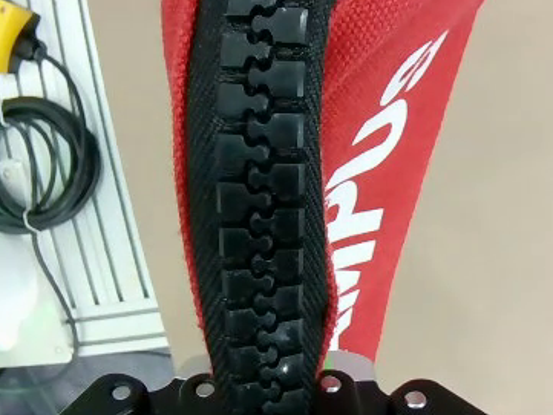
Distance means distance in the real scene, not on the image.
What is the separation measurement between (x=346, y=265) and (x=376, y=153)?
0.030 m

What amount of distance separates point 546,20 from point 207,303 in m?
0.402

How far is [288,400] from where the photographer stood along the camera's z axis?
0.089 metres

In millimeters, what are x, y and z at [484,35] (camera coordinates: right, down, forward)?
(158, -128, 388)

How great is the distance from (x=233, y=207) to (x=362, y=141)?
1.73 inches

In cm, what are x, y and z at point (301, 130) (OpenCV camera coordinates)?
(0.3, -1.0, 7.5)

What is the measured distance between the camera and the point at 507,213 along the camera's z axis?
1.369ft

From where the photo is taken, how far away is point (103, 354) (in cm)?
61.3

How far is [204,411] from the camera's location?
0.328ft

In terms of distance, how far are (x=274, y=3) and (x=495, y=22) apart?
373 millimetres

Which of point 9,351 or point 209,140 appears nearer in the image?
point 209,140

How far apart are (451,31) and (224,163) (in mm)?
63

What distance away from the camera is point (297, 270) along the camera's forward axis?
0.081m

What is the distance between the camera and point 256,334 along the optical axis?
0.085 meters

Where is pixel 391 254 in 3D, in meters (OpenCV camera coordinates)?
(0.030, 0.013, 0.144)

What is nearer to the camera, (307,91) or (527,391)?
(307,91)

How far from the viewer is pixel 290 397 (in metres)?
0.089

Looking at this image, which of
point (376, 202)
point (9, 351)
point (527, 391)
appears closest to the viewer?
point (376, 202)

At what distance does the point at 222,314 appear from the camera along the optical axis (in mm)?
85

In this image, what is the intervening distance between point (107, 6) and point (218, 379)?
38.1cm

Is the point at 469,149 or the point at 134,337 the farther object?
the point at 134,337

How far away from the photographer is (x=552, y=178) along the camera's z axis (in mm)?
409

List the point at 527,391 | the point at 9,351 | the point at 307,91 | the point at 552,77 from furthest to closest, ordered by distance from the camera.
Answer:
1. the point at 9,351
2. the point at 527,391
3. the point at 552,77
4. the point at 307,91
